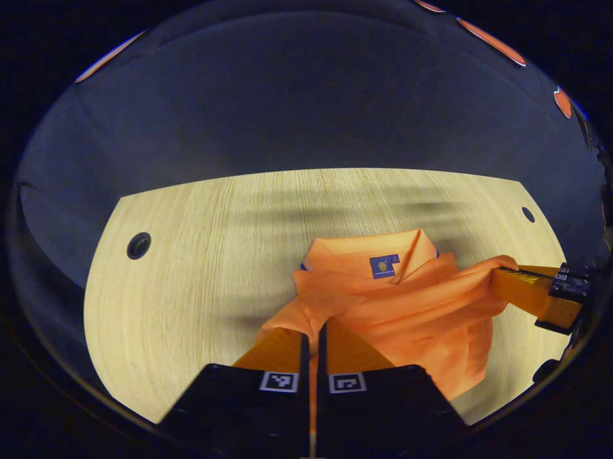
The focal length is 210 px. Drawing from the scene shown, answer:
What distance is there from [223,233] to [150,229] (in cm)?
16.2

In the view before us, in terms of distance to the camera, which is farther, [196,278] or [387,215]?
[387,215]

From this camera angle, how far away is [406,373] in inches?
2.33

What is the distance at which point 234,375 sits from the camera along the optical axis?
0.061 meters

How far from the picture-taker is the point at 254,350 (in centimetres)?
9.2

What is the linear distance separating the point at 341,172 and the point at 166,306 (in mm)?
389

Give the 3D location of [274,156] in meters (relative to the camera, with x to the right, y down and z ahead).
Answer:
(-0.053, -0.139, 0.319)

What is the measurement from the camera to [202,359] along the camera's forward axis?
0.566ft

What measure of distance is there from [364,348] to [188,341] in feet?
0.715

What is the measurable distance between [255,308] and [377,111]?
342 millimetres

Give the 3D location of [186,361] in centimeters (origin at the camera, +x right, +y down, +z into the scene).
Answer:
(-15.0, 18.3, 16.7)

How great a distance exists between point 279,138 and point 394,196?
22.3 centimetres

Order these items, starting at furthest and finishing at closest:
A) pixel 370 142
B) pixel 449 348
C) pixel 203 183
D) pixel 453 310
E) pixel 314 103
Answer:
pixel 203 183 → pixel 370 142 → pixel 314 103 → pixel 453 310 → pixel 449 348

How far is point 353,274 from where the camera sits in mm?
237

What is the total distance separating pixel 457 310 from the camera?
18.8 cm

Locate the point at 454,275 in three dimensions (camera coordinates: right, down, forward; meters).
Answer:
(0.191, 0.067, 0.208)

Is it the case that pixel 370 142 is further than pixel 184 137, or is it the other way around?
pixel 370 142

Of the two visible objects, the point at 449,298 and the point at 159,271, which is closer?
the point at 449,298

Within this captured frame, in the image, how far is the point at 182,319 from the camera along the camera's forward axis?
205mm

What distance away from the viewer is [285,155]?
0.321 m

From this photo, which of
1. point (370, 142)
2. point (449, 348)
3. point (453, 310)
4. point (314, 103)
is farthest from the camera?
point (370, 142)

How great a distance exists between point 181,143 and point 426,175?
0.468 metres

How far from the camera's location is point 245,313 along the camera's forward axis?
21.7 cm
